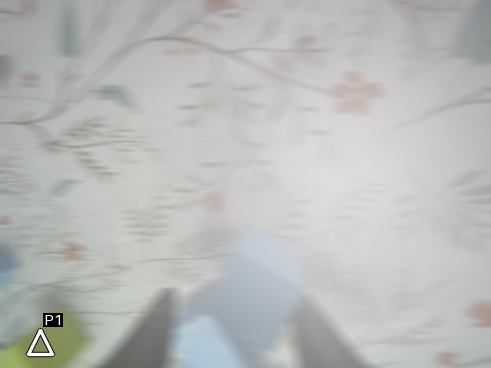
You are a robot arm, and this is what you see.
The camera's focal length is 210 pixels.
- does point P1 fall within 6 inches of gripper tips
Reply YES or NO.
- YES
